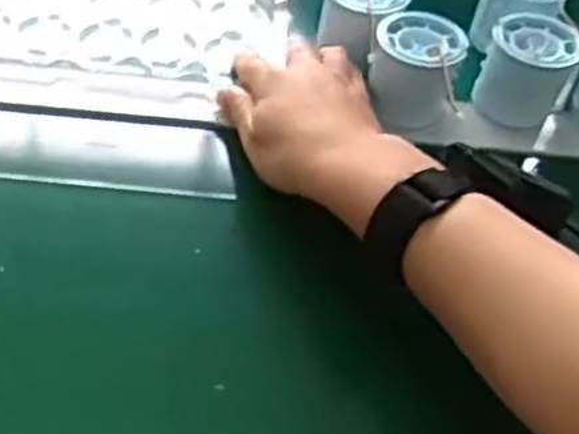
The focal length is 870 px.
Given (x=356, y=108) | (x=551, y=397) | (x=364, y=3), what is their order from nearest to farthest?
1. (x=551, y=397)
2. (x=356, y=108)
3. (x=364, y=3)

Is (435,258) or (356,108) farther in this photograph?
(356,108)

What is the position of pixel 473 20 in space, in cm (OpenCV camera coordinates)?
(12.4, -13.6, 65.3)

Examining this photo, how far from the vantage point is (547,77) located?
0.578 meters

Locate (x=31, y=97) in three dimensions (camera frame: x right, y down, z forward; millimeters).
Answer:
(-171, -79, 567)

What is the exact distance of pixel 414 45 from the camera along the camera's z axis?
1.894 feet

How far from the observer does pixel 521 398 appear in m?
0.405

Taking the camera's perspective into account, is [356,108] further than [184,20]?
No

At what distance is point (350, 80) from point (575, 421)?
0.260 metres

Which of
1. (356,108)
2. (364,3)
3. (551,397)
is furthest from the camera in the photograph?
(364,3)

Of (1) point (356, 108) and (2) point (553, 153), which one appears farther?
(2) point (553, 153)

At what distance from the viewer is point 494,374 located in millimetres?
416

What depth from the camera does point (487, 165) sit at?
475 mm

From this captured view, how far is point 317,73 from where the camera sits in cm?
54.5

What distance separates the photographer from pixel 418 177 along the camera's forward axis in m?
0.445

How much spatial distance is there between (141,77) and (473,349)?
286mm

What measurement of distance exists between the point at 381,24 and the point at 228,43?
0.108m

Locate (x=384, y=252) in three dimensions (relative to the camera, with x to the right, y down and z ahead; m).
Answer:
(0.045, 0.018, 0.448)

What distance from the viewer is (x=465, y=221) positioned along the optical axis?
42.7 centimetres

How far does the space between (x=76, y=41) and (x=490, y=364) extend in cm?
34.7

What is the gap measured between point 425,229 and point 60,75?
0.914 ft

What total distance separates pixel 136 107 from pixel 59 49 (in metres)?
0.068

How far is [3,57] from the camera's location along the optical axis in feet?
1.893
